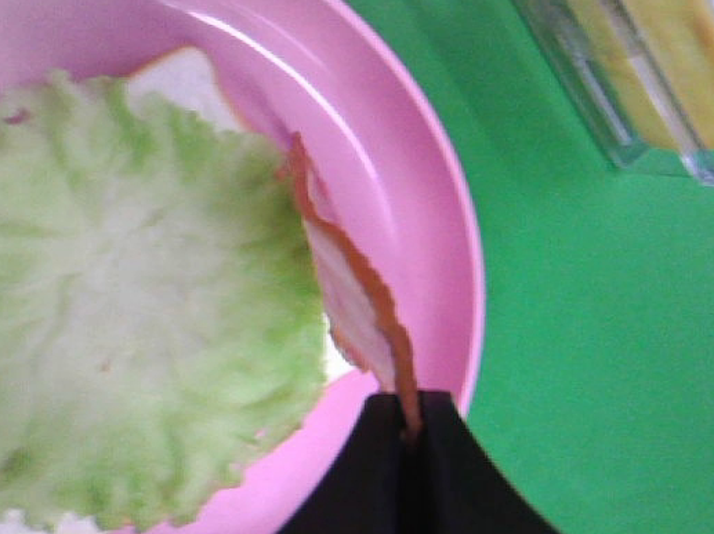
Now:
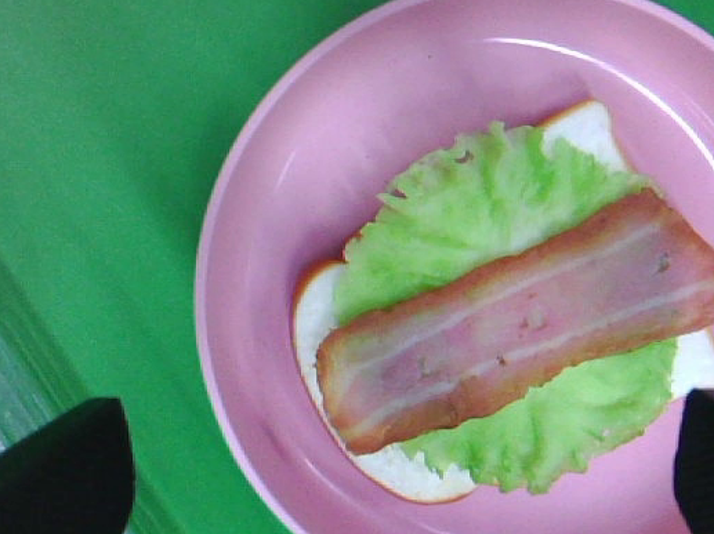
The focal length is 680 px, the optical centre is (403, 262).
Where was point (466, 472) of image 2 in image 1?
[88, 520]
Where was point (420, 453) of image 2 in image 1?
[14, 510]
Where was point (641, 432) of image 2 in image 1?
[301, 425]
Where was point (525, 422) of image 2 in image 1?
[159, 442]
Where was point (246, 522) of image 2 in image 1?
out of view
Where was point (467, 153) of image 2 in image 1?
[21, 111]
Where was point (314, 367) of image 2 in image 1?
out of view
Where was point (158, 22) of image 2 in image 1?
out of view
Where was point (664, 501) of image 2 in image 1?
hidden
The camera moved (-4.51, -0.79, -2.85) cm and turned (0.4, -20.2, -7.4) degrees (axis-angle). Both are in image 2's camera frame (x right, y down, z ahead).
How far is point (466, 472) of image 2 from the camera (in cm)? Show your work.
Same point in image 1: (88, 520)
Lens distortion: small
Corrected for the turn = (88, 520) rotated by (-0.4, 20.2, 7.4) degrees = (320, 476)
Disparity in x = 320 − 466 = -146 px
Pixels from centre = 320 − 403 = -83 px
Depth = (focal length × move right − pixels from centre × move ahead) ÷ disparity = (680 × (-4.51) − (-83) × (-2.85)) ÷ (-146) = (-3066.8 − 236.55) ÷ (-146) = -3303.35 ÷ (-146) = 22.6 cm
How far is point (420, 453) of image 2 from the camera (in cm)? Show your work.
Same point in image 1: (14, 510)
Lens distortion: small
Corrected for the turn = (14, 510) rotated by (-0.4, 20.2, 7.4) degrees = (263, 452)
Disparity in x = 263 − 420 = -157 px
Pixels from centre = 263 − 403 = -140 px
Depth = (focal length × move right − pixels from centre × move ahead) ÷ disparity = (680 × (-4.51) − (-140) × (-2.85)) ÷ (-157) = (-3066.8 − 399) ÷ (-157) = -3465.8 ÷ (-157) = 22.1 cm
